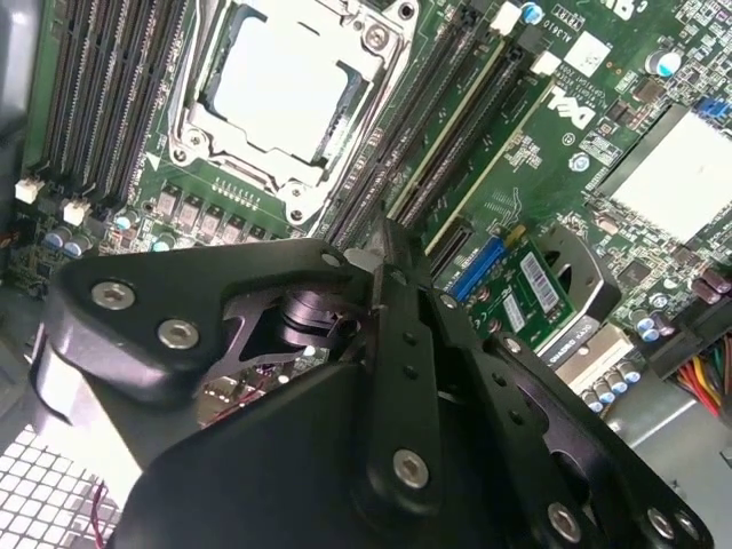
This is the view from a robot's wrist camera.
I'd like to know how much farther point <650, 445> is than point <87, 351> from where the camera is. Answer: 16.4 centimetres
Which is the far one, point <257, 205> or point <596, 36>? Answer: point <257, 205>
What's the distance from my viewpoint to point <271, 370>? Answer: 25.6 centimetres
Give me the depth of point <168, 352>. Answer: 6.9 centimetres
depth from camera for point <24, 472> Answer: 18.1 centimetres
